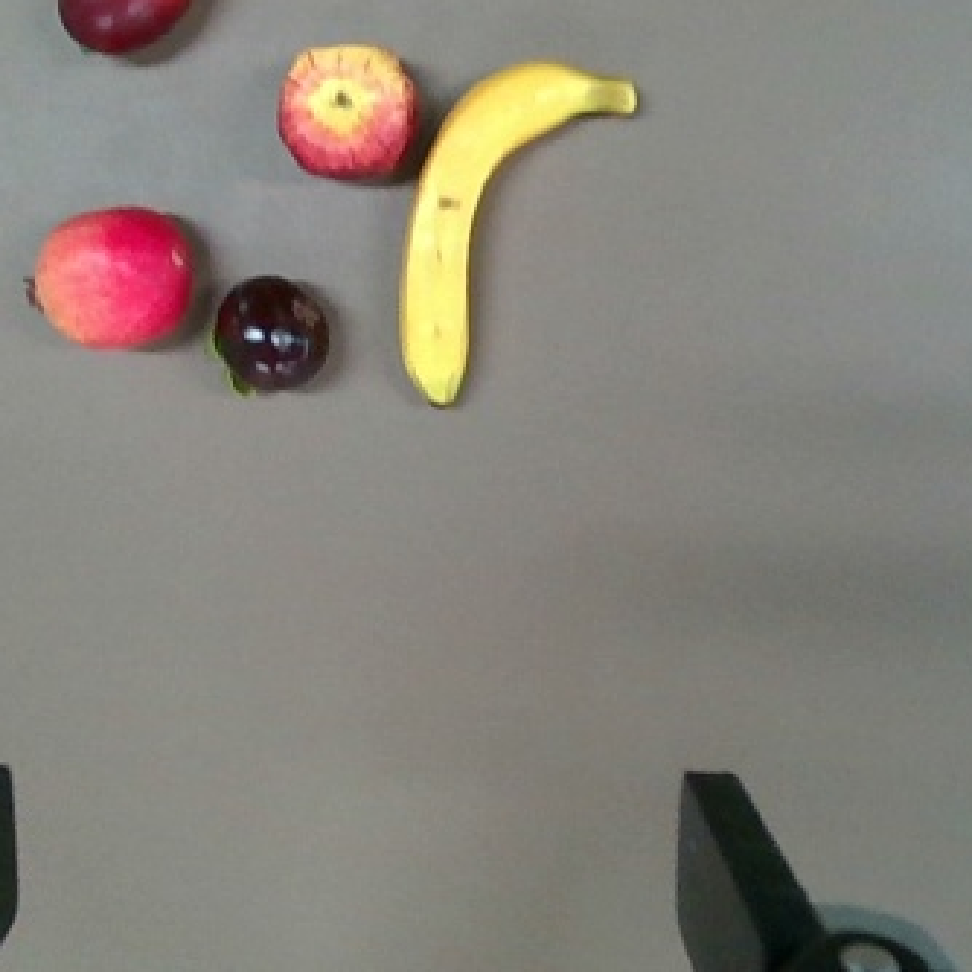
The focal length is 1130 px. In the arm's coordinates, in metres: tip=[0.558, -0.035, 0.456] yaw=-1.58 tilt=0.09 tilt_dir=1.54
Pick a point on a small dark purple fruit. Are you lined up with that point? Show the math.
Small dark purple fruit: pixel (269, 324)
Going straight down, the gripper lands at: (475, 442)
Gap right in the image ≈ -0.102 m
Gap up in the image ≈ 0.068 m
Image right, in the arm's axes = (cos(yaw), sin(yaw)) = (cos(-1.58), sin(-1.58)) = (-0.009, -1.000)
Image up, in the arm's axes = (-sin(yaw), cos(yaw)) = (1.000, -0.009)
Move = gap right × image right + gap up × image up = -0.102 × (-0.009, -1.000) + 0.068 × (1.000, -0.009) = (0.069, 0.101) m
Target = tip + move = (0.558, -0.035) + (0.069, 0.101) = (0.627, 0.066) m
Distance to move = √(0.069² + 0.101²) = 0.122 m
Lined up (within 0.02 m)? 0.122 ≥ 0.02, so no
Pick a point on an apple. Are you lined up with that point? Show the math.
Apple: pixel (344, 100)
Going straight down, the gripper lands at: (475, 442)
Gap right in the image ≈ -0.059 m
Gap up in the image ≈ 0.175 m
Image right, in the arm's axes = (cos(yaw), sin(yaw)) = (cos(-1.58), sin(-1.58)) = (-0.009, -1.000)
Image up, in the arm's axes = (-sin(yaw), cos(yaw)) = (1.000, -0.009)
Move = gap right × image right + gap up × image up = -0.059 × (-0.009, -1.000) + 0.175 × (1.000, -0.009) = (0.176, 0.057) m
Target = tip + move = (0.558, -0.035) + (0.176, 0.057) = (0.734, 0.022) m
Distance to move = √(0.176² + 0.057²) = 0.185 m
Lined up (within 0.02 m)? 0.185 ≥ 0.02, so no
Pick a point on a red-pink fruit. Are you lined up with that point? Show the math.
Red-pink fruit: pixel (112, 275)
Going straight down, the gripper lands at: (475, 442)
Gap right in the image ≈ -0.177 m
Gap up in the image ≈ 0.093 m
Image right, in the arm's axes = (cos(yaw), sin(yaw)) = (cos(-1.58), sin(-1.58)) = (-0.009, -1.000)
Image up, in the arm's axes = (-sin(yaw), cos(yaw)) = (1.000, -0.009)
Move = gap right × image right + gap up × image up = -0.177 × (-0.009, -1.000) + 0.093 × (1.000, -0.009) = (0.095, 0.176) m
Target = tip + move = (0.558, -0.035) + (0.095, 0.176) = (0.653, 0.141) m
Distance to move = √(0.095² + 0.176²) = 0.200 m
Lined up (within 0.02 m)? 0.200 ≥ 0.02, so no
